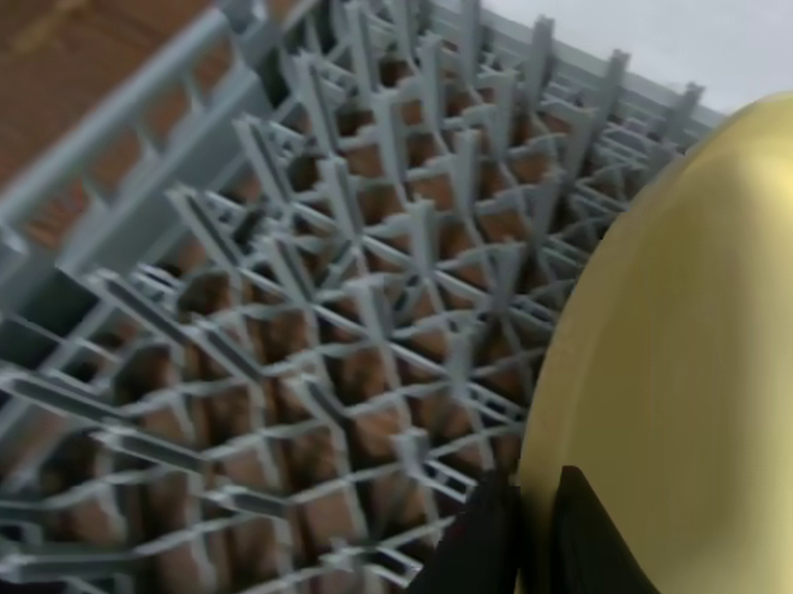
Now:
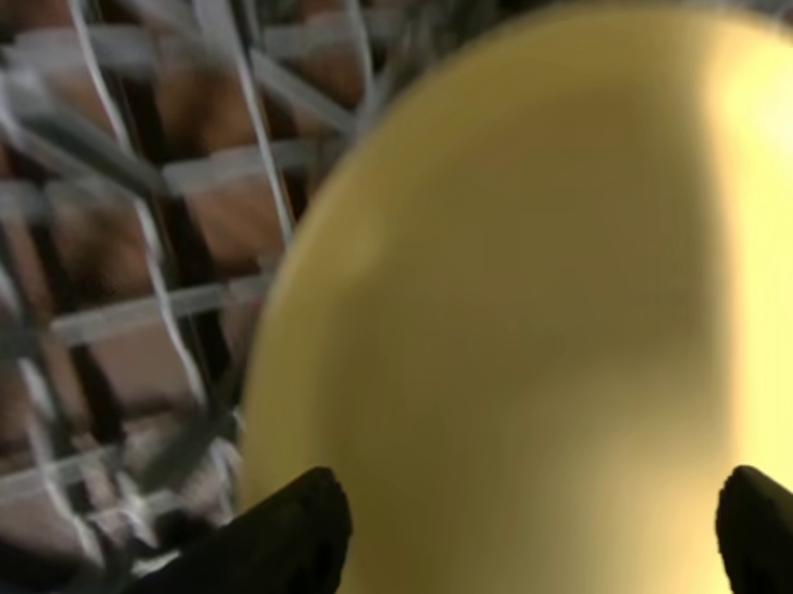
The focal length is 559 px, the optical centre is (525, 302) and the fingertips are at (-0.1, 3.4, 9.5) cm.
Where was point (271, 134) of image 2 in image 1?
[401, 383]
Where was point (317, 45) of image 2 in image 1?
[418, 332]
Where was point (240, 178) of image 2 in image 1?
[381, 406]
